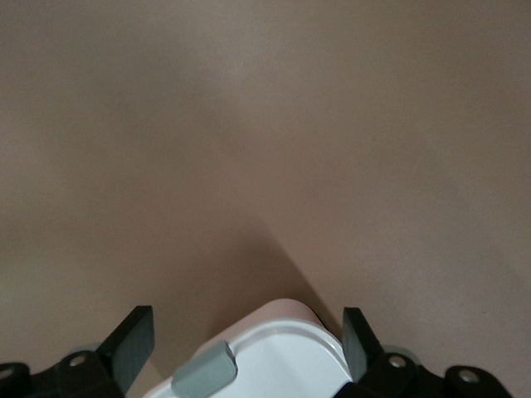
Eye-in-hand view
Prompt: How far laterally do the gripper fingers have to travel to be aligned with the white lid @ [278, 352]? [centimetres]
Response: About 1.9 centimetres to the right.

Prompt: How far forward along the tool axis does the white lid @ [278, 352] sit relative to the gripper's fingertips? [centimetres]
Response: I'd say 11.8 centimetres.

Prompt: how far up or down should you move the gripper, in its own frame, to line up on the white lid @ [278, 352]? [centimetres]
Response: It's 8.4 centimetres down.

